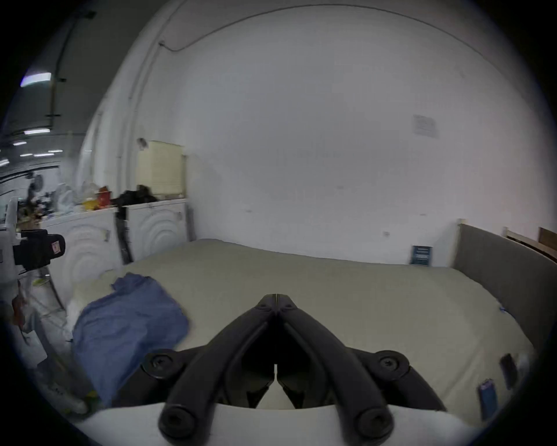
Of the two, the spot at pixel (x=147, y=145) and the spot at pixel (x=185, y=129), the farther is the spot at pixel (x=185, y=129).
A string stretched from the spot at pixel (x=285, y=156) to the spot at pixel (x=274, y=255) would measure sixty-seven centimetres.
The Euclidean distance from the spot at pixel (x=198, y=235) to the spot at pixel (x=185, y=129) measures one hundred eight centimetres.
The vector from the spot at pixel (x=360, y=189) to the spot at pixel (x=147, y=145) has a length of one hundred sixty-three centimetres.
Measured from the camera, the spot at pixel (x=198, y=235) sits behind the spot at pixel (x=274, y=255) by thirty-seven centimetres.
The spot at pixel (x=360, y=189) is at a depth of ninety-six centimetres.
